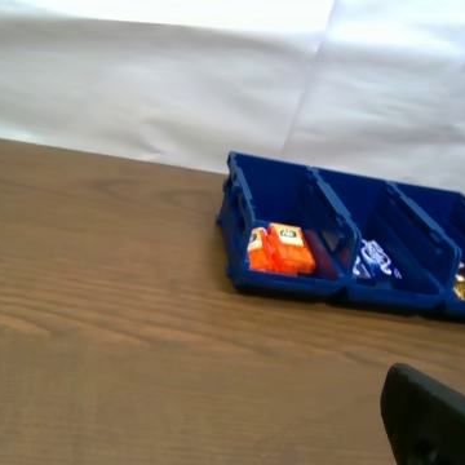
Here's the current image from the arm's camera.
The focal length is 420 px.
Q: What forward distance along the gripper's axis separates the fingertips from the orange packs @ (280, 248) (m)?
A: roughly 0.290 m
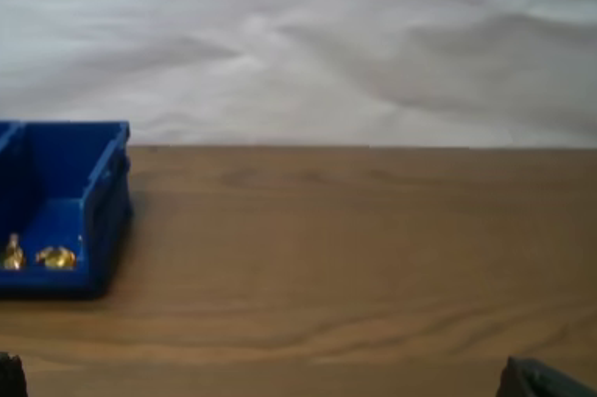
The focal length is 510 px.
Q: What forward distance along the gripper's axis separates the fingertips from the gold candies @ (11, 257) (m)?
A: roughly 0.257 m
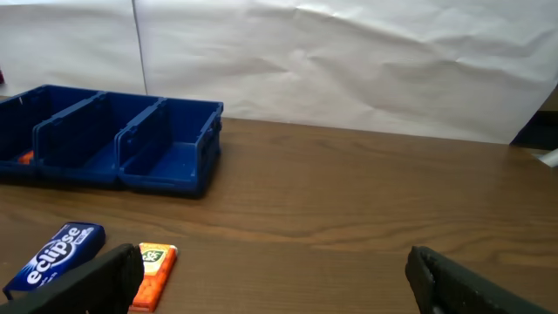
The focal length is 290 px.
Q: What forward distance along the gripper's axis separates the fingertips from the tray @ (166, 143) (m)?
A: roughly 0.344 m
